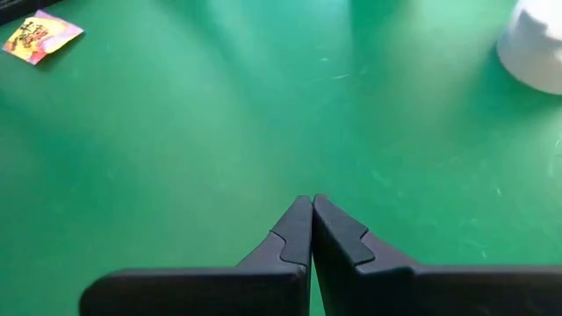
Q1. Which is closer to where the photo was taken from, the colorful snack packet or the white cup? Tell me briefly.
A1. The nearer one is the white cup.

